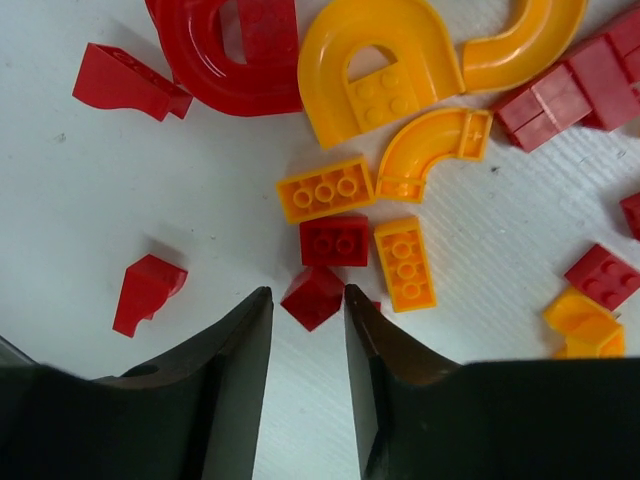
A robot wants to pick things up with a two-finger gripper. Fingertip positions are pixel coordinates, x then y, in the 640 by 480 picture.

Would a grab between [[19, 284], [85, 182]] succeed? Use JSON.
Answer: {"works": false, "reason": "misses"}

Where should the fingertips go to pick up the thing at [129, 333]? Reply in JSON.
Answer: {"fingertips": [[111, 276], [198, 315]]}

